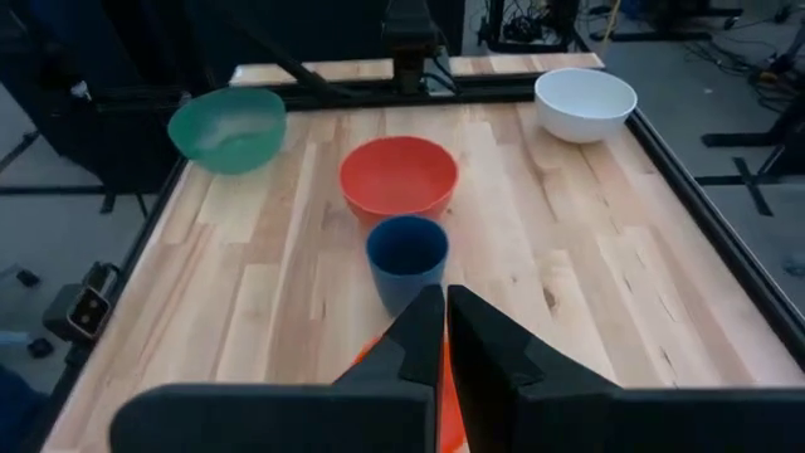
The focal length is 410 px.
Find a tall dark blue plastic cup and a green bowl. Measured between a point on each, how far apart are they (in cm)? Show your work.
Tall dark blue plastic cup: pixel (406, 243), depth: about 42.7 cm
Green bowl: pixel (228, 125), depth: about 67.4 cm
Offset across the image: about 34.9 cm
Depth offset = 67.4 - 42.7 = 24.7 cm
Straight-line distance = sqrt(offset across the image^2 + depth offset^2) = sqrt(34.9^2 + 24.7^2) = 42.8 cm
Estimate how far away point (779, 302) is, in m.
0.435
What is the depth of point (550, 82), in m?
0.662
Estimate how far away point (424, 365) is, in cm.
6.3
